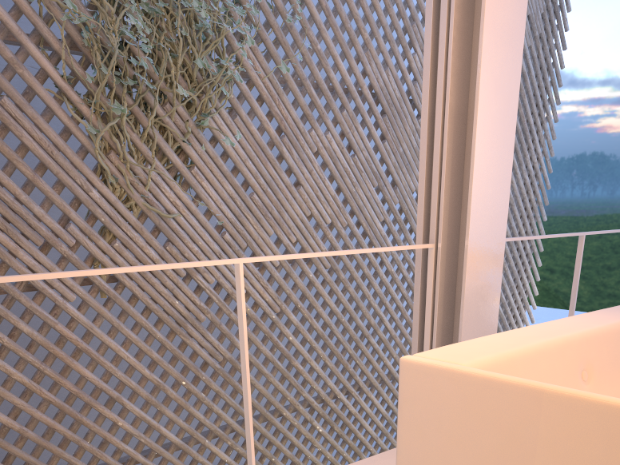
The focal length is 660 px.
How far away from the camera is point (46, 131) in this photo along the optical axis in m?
2.56

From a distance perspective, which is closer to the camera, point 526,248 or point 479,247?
point 479,247

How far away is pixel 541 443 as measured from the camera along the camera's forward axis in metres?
0.88

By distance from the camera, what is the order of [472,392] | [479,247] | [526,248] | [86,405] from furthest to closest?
1. [526,248]
2. [86,405]
3. [479,247]
4. [472,392]

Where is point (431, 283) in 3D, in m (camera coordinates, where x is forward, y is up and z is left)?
(1.68, -0.12, -0.30)

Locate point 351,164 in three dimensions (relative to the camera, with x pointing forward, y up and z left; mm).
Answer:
(3738, 316, -217)

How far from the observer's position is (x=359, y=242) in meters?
3.82

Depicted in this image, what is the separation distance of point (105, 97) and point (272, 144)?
2.89 ft

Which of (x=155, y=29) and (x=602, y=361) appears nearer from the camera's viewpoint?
(x=602, y=361)

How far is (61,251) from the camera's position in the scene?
2559 mm

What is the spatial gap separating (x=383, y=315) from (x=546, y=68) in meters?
2.48

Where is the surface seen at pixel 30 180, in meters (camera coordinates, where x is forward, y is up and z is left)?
(2.51, 0.15, 0.95)

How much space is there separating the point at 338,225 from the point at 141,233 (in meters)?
1.19

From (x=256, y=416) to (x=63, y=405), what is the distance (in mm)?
1177

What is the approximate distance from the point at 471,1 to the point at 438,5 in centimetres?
7

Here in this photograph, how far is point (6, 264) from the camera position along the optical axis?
2429mm

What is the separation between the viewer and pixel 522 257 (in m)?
5.28

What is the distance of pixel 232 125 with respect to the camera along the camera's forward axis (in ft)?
10.3

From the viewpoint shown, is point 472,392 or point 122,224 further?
point 122,224

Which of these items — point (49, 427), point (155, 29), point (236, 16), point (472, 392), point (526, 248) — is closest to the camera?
point (472, 392)

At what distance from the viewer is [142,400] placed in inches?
170

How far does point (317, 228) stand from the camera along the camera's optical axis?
12.0 feet

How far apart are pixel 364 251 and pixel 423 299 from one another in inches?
11.3
